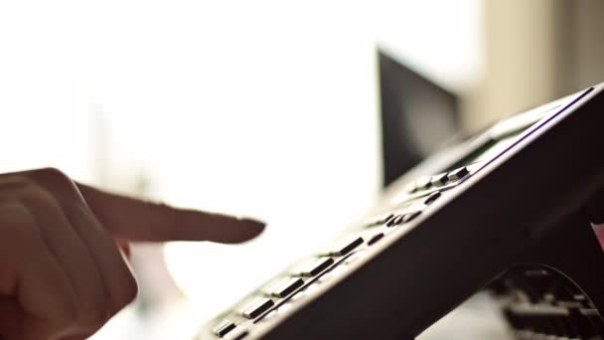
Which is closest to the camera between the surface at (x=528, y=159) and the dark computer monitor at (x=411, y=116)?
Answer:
The surface at (x=528, y=159)
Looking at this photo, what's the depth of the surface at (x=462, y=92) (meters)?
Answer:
2.59 m
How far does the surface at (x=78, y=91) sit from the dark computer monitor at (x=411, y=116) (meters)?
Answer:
0.77 m
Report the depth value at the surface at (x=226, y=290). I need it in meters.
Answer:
2.55 m
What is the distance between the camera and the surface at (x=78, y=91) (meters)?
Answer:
2.63 m
